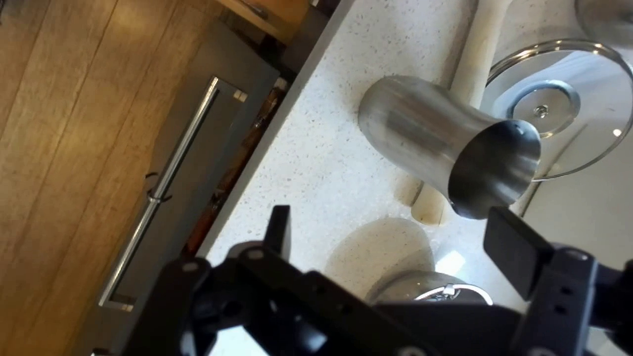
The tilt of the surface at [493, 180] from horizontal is 25 degrees.
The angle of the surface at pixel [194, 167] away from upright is 23 degrees.
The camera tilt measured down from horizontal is 58 degrees.
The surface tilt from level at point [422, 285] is 60 degrees.
